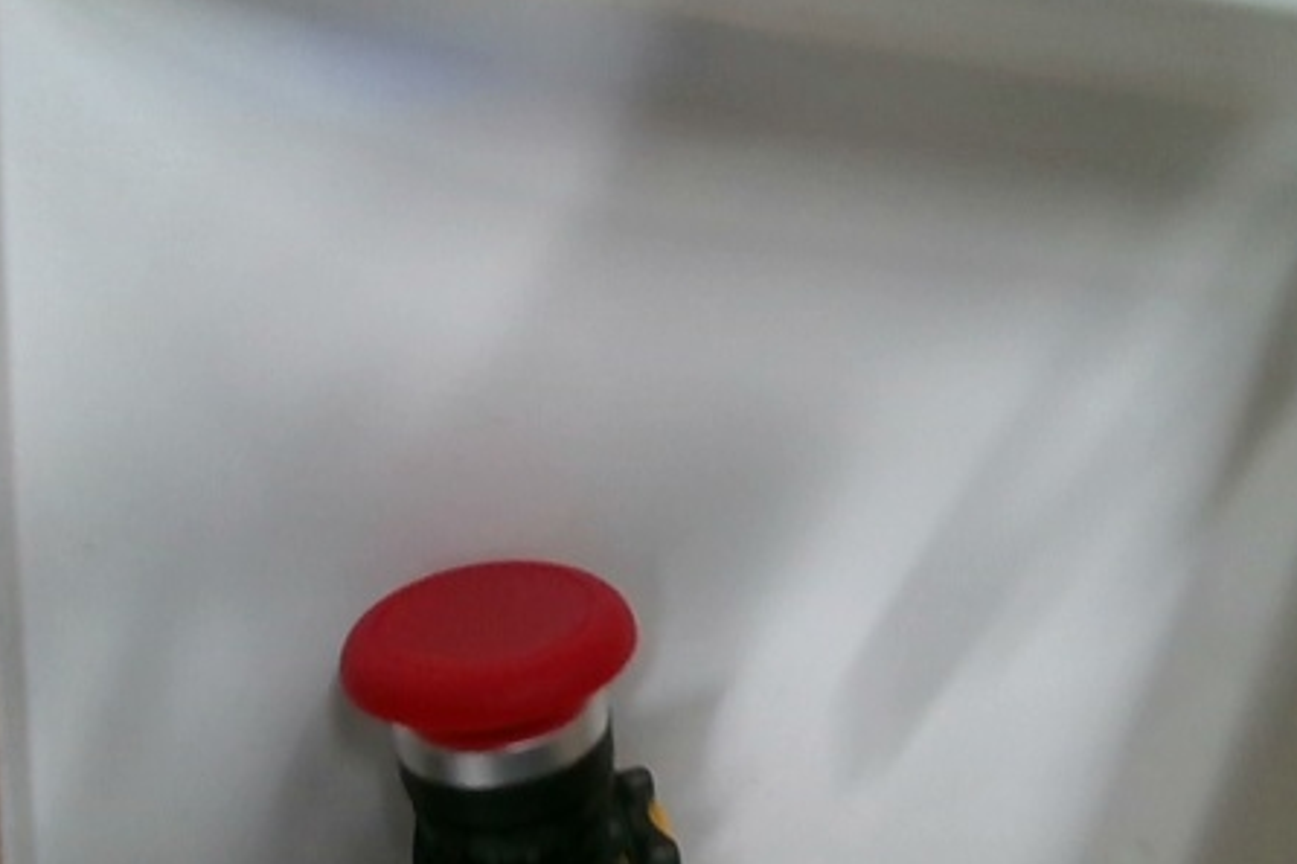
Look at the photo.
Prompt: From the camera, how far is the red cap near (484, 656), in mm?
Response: 149 mm

